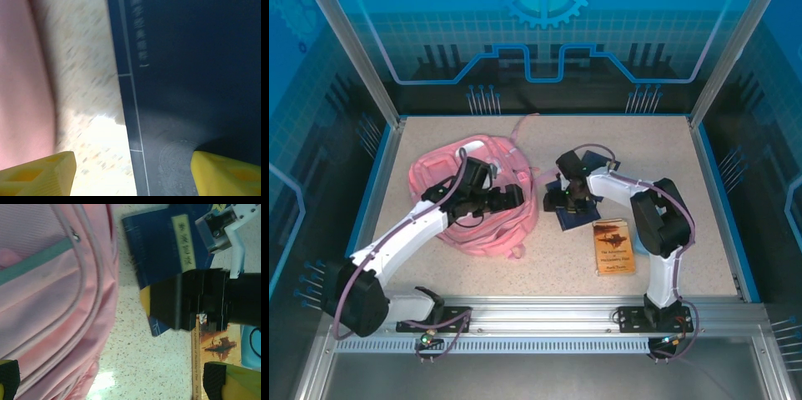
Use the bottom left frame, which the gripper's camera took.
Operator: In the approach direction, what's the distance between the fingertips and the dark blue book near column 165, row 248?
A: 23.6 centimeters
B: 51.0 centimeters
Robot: A
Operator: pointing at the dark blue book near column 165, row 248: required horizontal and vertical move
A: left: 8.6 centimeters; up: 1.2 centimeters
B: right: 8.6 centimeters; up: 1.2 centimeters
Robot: B
